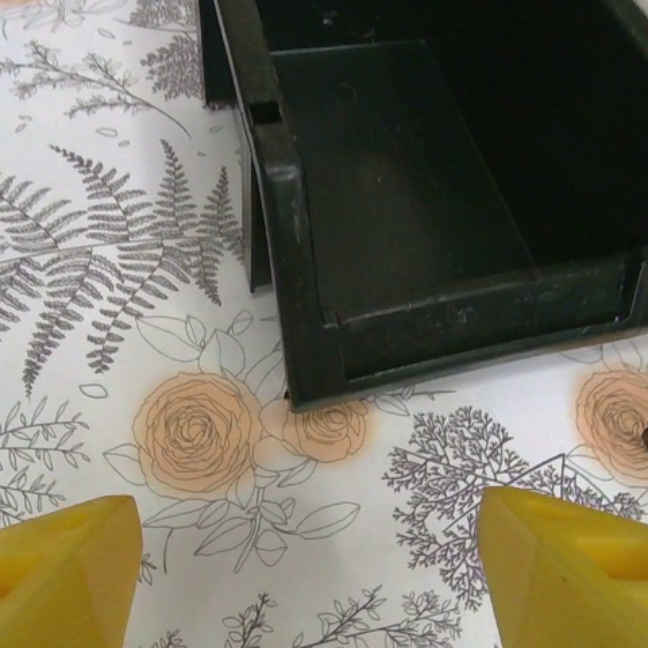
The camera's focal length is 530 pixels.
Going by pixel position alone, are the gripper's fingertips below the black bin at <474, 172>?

Yes.

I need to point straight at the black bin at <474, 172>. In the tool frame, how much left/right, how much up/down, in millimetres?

Move 71 mm right and 34 mm up.

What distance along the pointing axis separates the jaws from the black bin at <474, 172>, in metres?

0.155 m from the fingertips.

